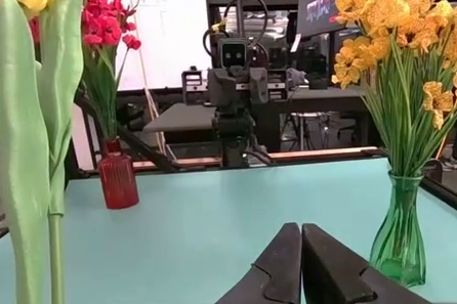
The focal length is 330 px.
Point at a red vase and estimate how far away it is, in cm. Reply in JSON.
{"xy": [117, 178], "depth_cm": 57.8}
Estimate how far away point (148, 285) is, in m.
0.393
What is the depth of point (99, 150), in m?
0.609
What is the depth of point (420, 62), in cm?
28.9
